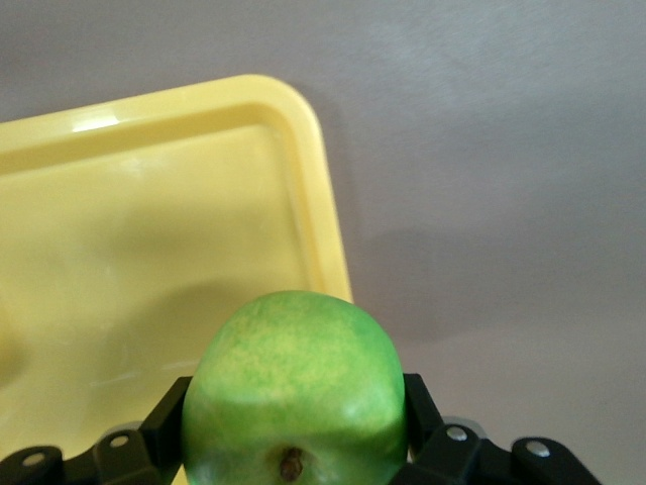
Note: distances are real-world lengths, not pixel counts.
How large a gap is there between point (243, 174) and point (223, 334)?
13.3 cm

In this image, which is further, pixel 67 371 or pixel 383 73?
pixel 67 371

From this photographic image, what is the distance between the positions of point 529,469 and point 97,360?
273mm

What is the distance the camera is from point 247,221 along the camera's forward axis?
0.248m

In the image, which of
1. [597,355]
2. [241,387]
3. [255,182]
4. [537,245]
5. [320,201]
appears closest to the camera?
[241,387]

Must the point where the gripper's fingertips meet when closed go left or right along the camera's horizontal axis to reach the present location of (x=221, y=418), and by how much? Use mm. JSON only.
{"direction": "left", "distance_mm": 19}

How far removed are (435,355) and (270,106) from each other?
0.205m

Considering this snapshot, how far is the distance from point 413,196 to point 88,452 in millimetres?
213

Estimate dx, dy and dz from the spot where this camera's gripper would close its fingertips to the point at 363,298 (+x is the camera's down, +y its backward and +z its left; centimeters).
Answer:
(-2.2, -10.9, -3.8)

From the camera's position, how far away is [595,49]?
238 mm

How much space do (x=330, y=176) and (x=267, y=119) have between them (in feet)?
0.174

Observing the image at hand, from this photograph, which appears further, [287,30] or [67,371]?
[67,371]

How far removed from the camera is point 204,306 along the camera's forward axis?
26.2 centimetres

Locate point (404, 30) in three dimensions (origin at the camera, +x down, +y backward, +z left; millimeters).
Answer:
(-127, -231, -47)

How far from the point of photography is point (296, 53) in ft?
0.761

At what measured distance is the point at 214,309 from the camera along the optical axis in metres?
0.262

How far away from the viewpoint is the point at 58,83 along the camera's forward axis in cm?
23.1

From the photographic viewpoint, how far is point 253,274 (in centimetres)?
25.7

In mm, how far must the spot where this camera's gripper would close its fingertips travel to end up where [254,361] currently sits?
55

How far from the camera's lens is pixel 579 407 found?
30.2cm

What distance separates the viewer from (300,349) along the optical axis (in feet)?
0.383

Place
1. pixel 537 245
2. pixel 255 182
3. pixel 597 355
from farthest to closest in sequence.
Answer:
pixel 597 355 → pixel 537 245 → pixel 255 182

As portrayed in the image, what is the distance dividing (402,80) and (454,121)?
4.2cm

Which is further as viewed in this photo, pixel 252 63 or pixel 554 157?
pixel 554 157

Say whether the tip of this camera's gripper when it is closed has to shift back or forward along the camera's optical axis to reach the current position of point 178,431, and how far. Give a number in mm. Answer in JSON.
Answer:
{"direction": "back", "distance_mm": 35}

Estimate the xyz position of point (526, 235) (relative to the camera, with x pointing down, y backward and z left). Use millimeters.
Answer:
(-6, -266, -137)

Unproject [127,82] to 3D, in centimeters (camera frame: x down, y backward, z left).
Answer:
(-9.7, -23.2, 11.8)
